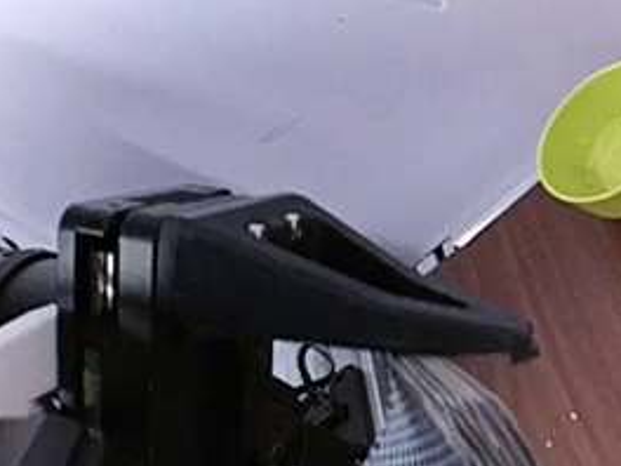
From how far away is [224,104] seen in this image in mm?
616

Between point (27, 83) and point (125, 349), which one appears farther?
point (27, 83)

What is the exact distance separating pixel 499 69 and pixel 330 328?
0.492 m

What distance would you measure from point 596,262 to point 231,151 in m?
0.300

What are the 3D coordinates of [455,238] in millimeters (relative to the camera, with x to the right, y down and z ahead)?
(119, 5, 654)

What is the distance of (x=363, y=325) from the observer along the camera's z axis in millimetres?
164

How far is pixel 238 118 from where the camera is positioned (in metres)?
0.624

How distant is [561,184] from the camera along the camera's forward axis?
1.636 ft

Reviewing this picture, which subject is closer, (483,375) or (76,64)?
(483,375)

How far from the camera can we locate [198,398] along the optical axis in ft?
0.616

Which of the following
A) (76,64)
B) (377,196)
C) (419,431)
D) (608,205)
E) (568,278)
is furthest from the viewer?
(377,196)

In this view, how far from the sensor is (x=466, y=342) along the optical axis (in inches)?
6.50

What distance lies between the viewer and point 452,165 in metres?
0.660

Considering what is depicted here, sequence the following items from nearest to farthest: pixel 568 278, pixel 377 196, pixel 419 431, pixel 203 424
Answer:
pixel 419 431, pixel 203 424, pixel 568 278, pixel 377 196

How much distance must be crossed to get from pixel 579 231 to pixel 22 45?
43.0 cm

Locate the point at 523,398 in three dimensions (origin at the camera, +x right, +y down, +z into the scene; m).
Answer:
(0.132, 0.105, 0.483)

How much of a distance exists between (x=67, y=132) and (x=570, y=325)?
1.340 ft

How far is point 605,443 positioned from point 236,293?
327mm

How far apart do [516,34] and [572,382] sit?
279 millimetres

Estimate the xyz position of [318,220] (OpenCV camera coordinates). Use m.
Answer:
(0.002, -0.003, 0.204)

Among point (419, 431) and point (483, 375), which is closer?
point (419, 431)

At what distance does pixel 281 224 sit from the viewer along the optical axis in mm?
191

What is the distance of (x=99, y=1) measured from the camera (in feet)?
1.832
